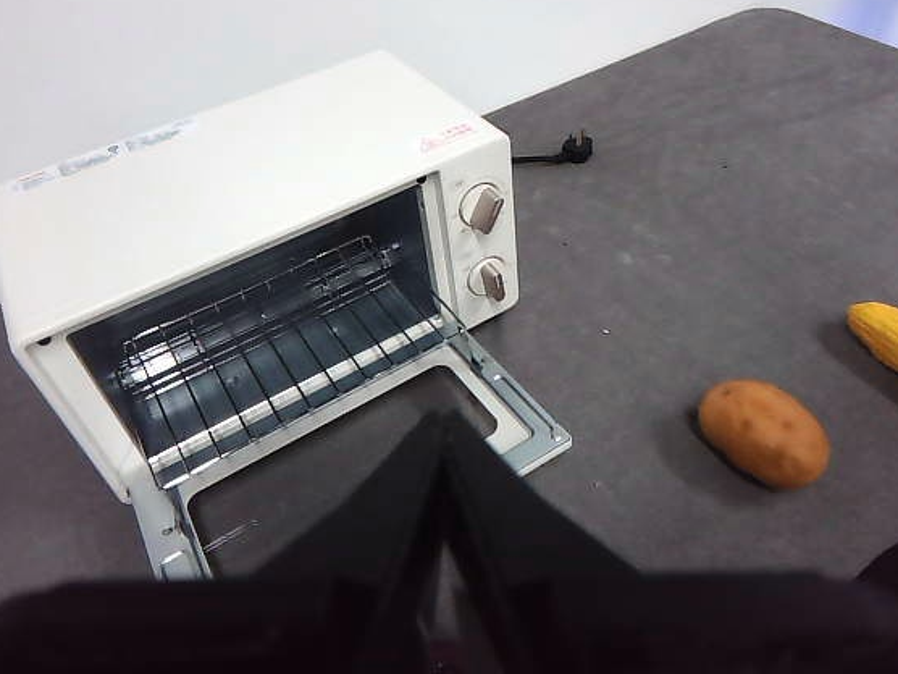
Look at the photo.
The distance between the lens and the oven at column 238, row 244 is 475 mm.
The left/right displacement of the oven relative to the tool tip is 134 mm to the left.
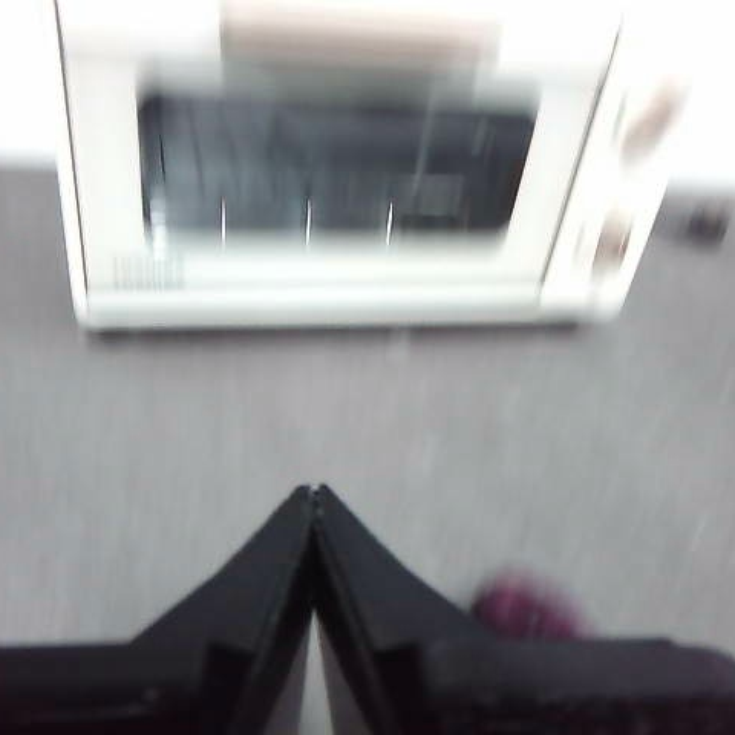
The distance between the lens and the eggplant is 301 mm.
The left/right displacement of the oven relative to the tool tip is 14 mm to the right.
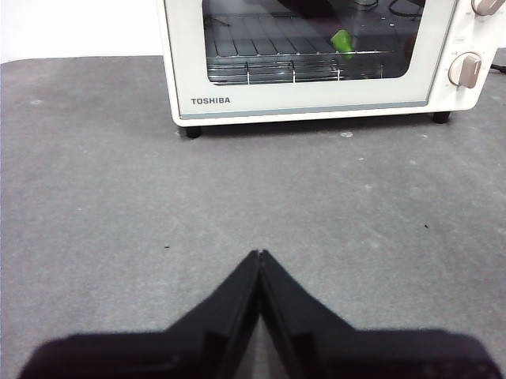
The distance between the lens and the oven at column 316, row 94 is 403 mm.
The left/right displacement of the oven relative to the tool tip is 63 mm to the right.
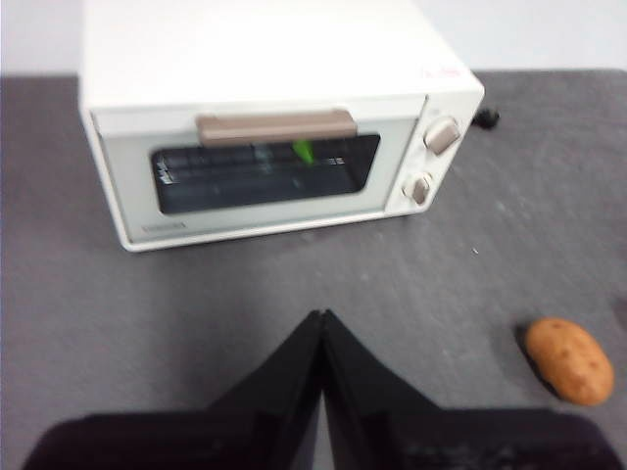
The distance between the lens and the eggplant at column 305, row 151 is 452 mm.
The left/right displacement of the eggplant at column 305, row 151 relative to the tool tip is 18 mm to the left.
